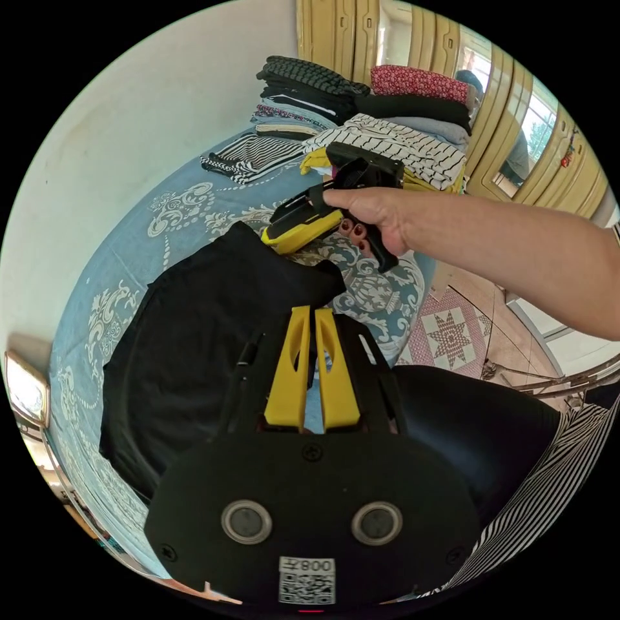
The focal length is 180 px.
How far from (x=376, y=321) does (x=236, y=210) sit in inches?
15.42

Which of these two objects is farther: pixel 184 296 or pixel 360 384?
pixel 184 296

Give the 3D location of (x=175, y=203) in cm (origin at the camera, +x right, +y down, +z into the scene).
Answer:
(-41.5, -34.1, 39.6)

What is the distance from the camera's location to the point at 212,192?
400mm

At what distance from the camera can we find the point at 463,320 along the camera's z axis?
94.1 cm

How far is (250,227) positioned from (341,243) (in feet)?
0.588

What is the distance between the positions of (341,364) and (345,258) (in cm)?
27.1

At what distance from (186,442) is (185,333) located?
0.182 metres

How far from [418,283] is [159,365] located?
1.632ft

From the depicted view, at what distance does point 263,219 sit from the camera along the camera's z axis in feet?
1.164

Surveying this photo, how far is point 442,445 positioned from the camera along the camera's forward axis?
0.168 meters

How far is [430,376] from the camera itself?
0.733 feet

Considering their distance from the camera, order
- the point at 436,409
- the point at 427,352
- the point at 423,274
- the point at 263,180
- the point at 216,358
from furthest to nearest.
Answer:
the point at 427,352 → the point at 263,180 → the point at 423,274 → the point at 216,358 → the point at 436,409

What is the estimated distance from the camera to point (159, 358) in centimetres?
24.8

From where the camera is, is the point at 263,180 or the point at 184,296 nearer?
the point at 184,296

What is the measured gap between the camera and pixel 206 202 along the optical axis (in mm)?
385

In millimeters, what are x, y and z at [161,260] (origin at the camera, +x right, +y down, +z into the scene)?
(-353, -127, 326)

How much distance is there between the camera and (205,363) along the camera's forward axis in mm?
249

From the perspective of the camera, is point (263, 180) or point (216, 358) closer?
point (216, 358)

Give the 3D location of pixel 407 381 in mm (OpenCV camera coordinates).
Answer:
(138, 96, 230)

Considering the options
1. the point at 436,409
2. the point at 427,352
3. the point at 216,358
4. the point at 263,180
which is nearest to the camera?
the point at 436,409

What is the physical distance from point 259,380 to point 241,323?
219 mm

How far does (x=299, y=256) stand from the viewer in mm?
316
